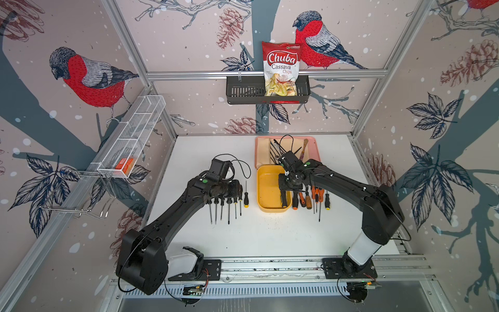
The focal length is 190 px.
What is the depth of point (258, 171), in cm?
98.1
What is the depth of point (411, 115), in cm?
82.1
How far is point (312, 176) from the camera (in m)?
0.60
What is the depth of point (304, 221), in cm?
87.4
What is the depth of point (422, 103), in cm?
76.6
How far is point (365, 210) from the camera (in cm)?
45.9
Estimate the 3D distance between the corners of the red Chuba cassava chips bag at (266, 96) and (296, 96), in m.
0.14
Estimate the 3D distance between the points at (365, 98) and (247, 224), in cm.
96.7
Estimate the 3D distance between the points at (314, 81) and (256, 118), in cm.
40.7
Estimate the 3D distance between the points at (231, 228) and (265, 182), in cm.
28.6
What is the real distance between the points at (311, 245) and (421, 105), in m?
0.74
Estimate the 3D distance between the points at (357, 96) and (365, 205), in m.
0.85
